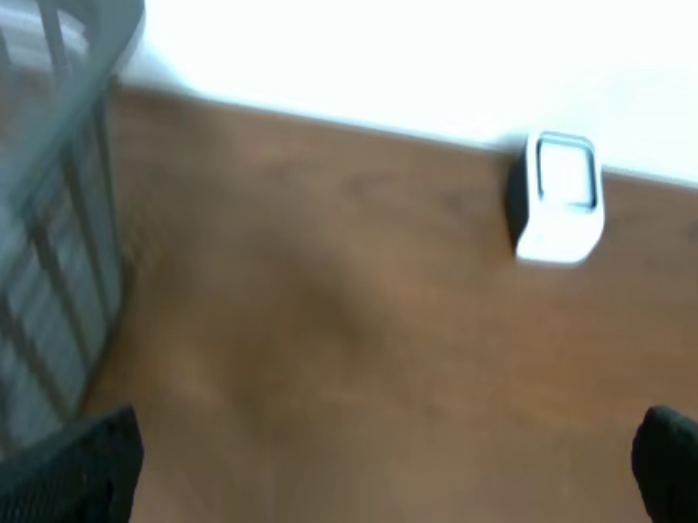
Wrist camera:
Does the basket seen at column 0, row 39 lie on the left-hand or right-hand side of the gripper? left
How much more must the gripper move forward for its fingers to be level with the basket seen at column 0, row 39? roughly 0.246 meters
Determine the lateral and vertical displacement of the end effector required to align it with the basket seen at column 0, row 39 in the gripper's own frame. 0.219 meters to the left and 0.051 meters up
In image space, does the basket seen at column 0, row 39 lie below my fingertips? no
